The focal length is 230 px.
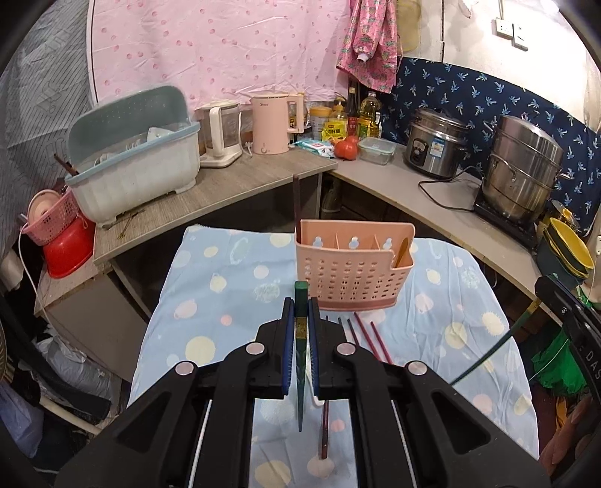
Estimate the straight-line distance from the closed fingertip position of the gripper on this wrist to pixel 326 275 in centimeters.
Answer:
21.5

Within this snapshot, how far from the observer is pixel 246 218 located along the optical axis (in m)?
1.083

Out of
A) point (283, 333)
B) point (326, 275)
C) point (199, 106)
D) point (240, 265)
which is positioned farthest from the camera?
point (199, 106)

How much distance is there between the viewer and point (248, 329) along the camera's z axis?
0.361m

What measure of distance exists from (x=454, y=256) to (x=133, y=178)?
814mm

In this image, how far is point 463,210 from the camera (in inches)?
24.86

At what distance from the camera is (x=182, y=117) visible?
0.568 metres

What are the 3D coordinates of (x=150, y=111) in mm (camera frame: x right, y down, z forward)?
(-475, -417, 523)

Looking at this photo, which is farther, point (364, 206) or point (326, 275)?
point (364, 206)

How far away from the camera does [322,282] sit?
1.161 feet

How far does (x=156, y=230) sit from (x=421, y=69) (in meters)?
1.277

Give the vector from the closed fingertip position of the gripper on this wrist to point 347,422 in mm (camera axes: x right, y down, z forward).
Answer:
(65, 213, 114)

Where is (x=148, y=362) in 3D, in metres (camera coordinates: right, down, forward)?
(-0.257, 0.200, 0.290)

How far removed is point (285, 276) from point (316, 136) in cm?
76.3

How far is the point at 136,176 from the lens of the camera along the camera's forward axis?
0.460 meters

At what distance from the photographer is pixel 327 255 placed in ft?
1.024

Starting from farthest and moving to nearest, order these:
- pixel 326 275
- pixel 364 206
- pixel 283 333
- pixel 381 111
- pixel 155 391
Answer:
pixel 381 111, pixel 364 206, pixel 326 275, pixel 283 333, pixel 155 391

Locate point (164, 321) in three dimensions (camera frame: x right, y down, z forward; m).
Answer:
(-0.247, 0.141, 0.350)

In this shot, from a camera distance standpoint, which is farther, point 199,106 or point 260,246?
point 199,106

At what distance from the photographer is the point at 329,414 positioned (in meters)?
0.256

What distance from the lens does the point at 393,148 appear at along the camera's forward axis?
2.779ft

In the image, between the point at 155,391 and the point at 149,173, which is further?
the point at 149,173

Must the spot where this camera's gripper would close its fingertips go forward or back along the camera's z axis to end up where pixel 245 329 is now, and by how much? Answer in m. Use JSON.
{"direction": "forward", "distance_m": 0.230}

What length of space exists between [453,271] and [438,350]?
20.6 centimetres

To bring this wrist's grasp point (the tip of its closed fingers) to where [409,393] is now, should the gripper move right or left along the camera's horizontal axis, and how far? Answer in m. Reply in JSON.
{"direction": "right", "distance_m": 0.032}

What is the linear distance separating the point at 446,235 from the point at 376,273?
0.357 metres

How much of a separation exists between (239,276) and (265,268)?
2.18 inches
